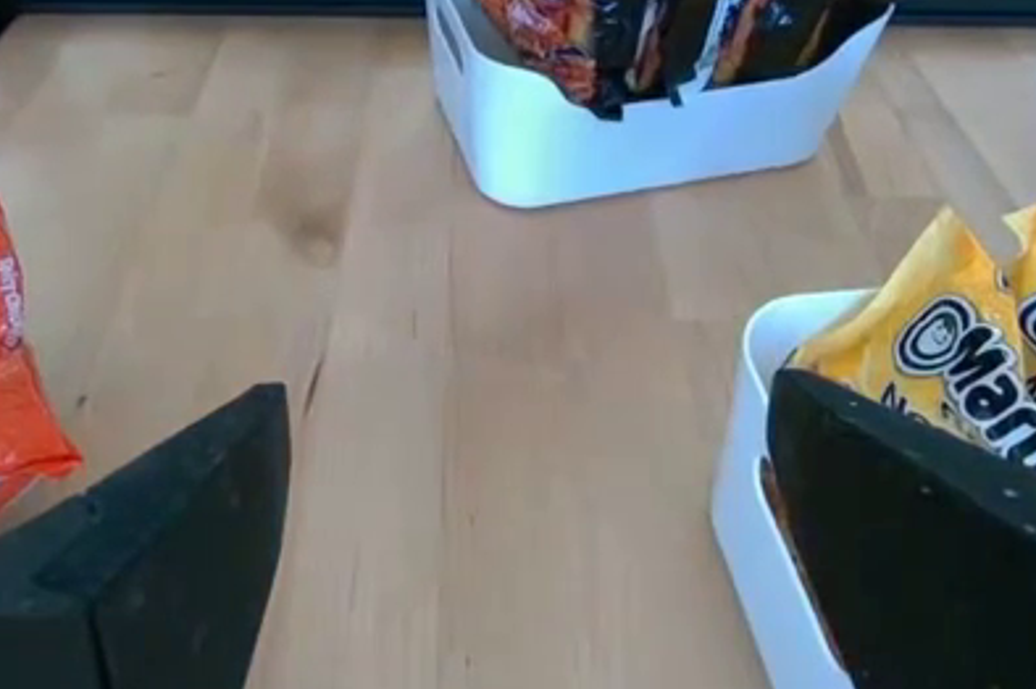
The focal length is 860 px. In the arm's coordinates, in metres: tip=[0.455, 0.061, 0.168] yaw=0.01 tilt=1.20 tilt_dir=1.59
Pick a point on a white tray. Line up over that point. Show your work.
White tray: pixel (650, 140)
Spot straight below the gripper: below the picture
Error right in the picture: about 0.082 m
Error up in the picture: about 0.257 m
Picture right, in the arm's axes = (cos(yaw), sin(yaw)) = (cos(0.01), sin(0.01)) = (1.000, 0.010)
Picture up, in the arm's axes = (-sin(yaw), cos(yaw)) = (-0.010, 1.000)
Move = error right * picture right + error up * picture up = 0.082 * (1.000, 0.010) + 0.257 * (-0.010, 1.000) = (0.079, 0.258) m
Target = tip + move = (0.455, 0.061) + (0.079, 0.258) = (0.534, 0.319) m
Distance to move = sqrt(0.079^2 + 0.258^2) = 0.270 m
Lined up before moving (within 0.02 m)? 0.270 >= 0.02, so no
